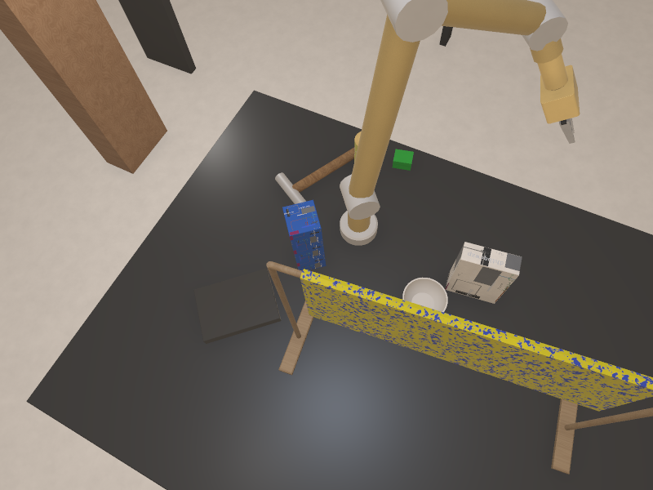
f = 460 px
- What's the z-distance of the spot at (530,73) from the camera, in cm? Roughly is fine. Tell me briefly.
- 227 centimeters or so.
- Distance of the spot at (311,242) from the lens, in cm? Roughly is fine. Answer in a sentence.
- I'd estimate 95 centimeters.
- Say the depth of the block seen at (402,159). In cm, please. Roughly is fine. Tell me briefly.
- Somewhere near 116 centimeters.
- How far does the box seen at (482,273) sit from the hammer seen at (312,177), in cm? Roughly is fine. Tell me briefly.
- Just about 48 centimeters.
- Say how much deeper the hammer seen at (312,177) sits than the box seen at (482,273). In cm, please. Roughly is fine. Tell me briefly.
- By about 25 centimeters.
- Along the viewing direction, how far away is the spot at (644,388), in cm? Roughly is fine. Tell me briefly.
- 55 centimeters.
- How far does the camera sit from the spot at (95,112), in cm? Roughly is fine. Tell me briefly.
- Depth: 179 centimeters.
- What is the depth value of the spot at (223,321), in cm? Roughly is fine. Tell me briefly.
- Roughly 101 centimeters from the viewpoint.
